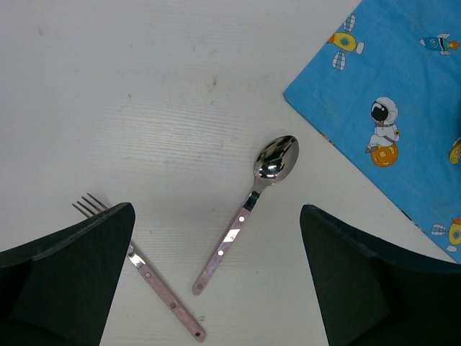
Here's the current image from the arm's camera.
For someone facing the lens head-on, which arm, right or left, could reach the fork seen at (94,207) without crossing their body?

Right.

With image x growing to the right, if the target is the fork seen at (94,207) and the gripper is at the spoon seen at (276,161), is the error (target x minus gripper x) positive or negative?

Negative.

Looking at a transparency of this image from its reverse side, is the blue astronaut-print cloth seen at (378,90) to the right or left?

Left.

